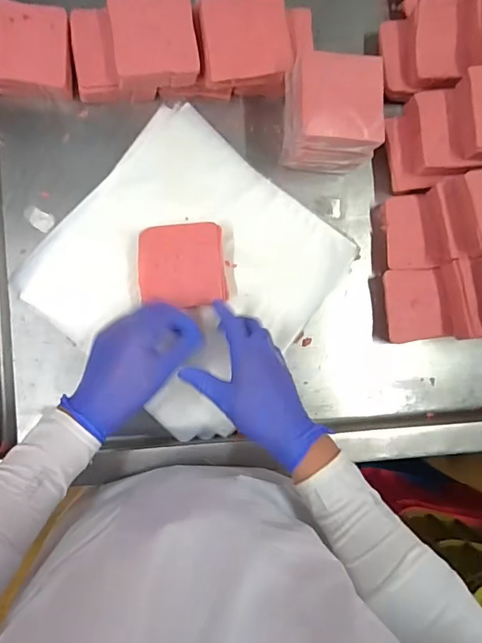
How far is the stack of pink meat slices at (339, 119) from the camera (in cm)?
50.4
